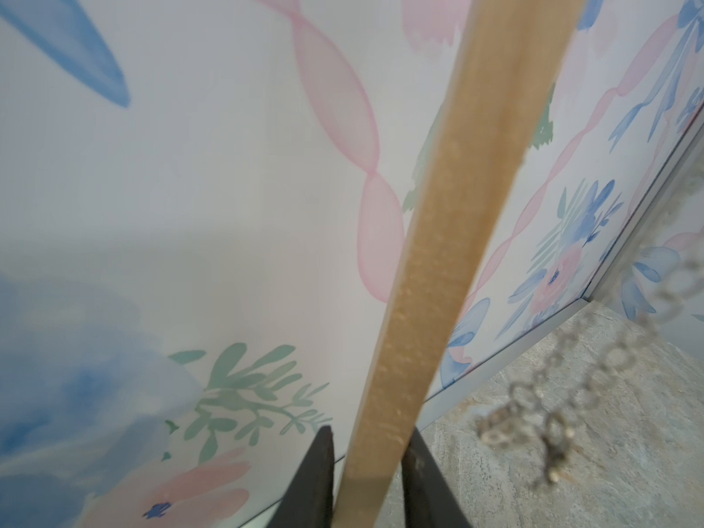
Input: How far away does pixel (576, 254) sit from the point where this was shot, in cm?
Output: Its depth is about 42.6 cm.
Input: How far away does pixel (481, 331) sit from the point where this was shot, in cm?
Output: Its depth is about 34.1 cm.
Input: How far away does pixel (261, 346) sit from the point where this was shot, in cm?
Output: Its depth is about 15.3 cm.
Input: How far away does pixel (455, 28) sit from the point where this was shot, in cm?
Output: Its depth is about 13.0 cm.
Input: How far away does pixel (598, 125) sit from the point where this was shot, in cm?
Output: Its depth is about 26.7 cm.
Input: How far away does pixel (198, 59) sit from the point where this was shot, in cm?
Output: Its depth is about 8.7 cm.
